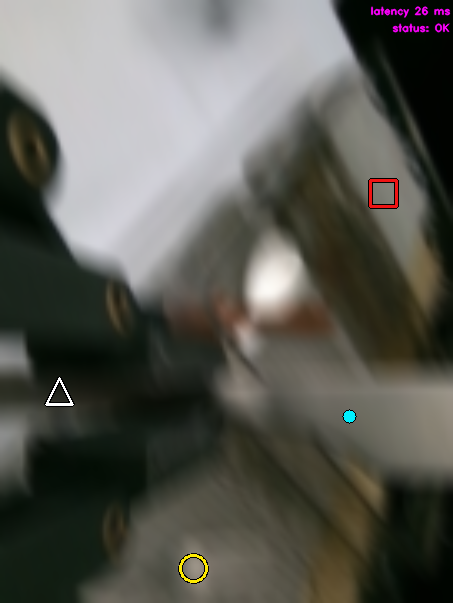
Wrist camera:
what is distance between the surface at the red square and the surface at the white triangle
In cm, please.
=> Roughly 45.5 cm.
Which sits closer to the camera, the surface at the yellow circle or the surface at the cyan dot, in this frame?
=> The surface at the cyan dot.
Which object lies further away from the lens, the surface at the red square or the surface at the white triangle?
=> The surface at the red square.
